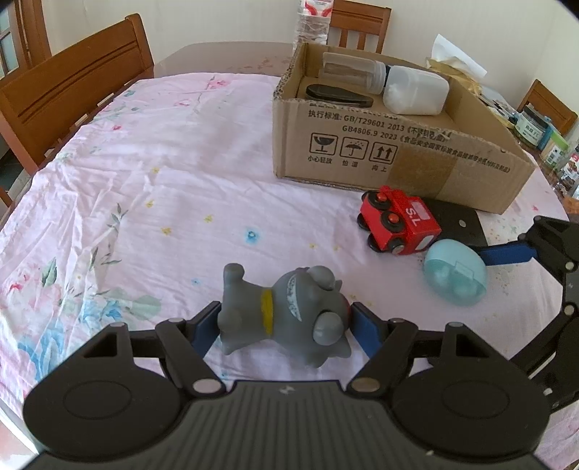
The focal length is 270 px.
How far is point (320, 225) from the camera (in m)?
0.205
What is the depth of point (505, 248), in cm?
16.5
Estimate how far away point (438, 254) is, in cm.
17.3
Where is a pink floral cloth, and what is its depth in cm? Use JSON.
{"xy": [163, 191], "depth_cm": 21.1}
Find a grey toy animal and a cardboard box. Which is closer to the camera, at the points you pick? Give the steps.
Grey toy animal: pixel (302, 312), depth ≈ 12.1 cm
Cardboard box: pixel (459, 156), depth ≈ 18.0 cm
Compare the depths: 12.1 < 18.0
Closer: grey toy animal
